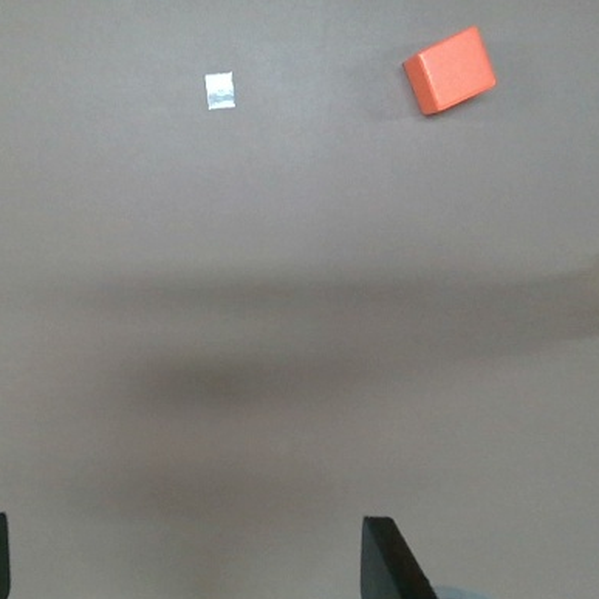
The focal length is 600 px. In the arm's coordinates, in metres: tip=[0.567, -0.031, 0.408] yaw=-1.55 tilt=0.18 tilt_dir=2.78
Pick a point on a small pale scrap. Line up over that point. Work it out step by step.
Small pale scrap: at (220, 92)
Going straight down, the gripper lands at: (242, 257)
Error right in the image ≈ -0.019 m
Error up in the image ≈ 0.149 m
Image right, in the arm's axes = (cos(yaw), sin(yaw)) = (cos(-1.55), sin(-1.55)) = (0.021, -1.000)
Image up, in the arm's axes = (-sin(yaw), cos(yaw)) = (1.000, 0.021)
Move = error right × image right + error up × image up = -0.019 × (0.021, -1.000) + 0.149 × (1.000, 0.021) = (0.149, 0.022) m
Goal = tip + move = (0.567, -0.031) + (0.149, 0.022) = (0.716, -0.009) m
Distance to move = √(0.149² + 0.022²) = 0.151 m
Lined up to begin with (within 0.02 m)? 0.151 ≥ 0.02, so no
